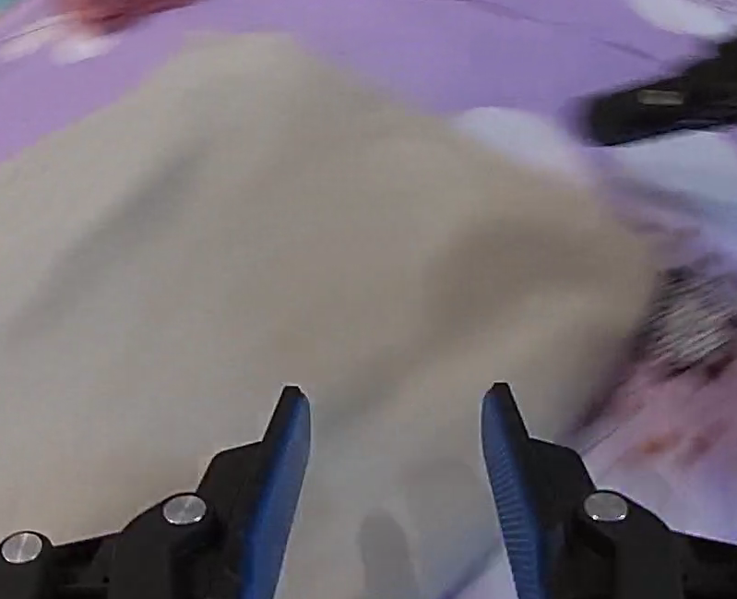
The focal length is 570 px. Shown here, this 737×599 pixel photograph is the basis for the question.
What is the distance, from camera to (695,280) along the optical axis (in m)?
0.189

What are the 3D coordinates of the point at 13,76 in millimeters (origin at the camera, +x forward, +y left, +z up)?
(331, 259, 155)

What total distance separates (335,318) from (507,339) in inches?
2.22

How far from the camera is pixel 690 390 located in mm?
165

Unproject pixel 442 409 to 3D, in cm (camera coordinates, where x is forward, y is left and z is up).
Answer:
(16.9, -2.2, -3.3)

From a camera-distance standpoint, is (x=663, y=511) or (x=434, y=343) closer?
(x=663, y=511)

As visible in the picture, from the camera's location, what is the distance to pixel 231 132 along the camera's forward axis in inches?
9.51

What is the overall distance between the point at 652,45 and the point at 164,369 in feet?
0.989

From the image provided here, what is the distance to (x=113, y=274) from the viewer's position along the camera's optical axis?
207 mm

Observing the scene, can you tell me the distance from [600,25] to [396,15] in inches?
4.85

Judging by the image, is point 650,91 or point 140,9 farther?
point 140,9

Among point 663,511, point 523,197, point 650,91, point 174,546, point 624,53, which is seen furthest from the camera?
point 624,53

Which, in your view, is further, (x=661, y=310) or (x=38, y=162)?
(x=38, y=162)

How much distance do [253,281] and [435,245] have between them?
0.215ft

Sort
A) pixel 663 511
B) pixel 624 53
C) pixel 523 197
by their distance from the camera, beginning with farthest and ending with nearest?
pixel 624 53, pixel 523 197, pixel 663 511

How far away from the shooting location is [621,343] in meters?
0.173

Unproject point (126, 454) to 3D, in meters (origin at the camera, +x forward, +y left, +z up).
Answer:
(0.162, 0.075, -0.049)

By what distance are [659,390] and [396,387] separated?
8.6 cm

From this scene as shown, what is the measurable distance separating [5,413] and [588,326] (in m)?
0.201

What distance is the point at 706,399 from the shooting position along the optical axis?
16.2 cm

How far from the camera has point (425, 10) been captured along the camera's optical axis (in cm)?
31.1

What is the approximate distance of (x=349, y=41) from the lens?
297mm

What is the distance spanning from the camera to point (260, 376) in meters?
0.180
